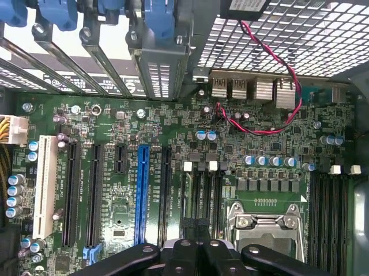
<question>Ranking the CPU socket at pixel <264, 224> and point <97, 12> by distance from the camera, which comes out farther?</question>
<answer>the CPU socket at pixel <264, 224></answer>
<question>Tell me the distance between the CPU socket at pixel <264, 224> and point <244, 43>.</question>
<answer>161 mm</answer>
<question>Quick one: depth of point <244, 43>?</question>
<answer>135 mm</answer>
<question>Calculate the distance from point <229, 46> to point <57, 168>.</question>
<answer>176 mm</answer>
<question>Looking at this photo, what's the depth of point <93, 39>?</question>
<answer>102 mm</answer>
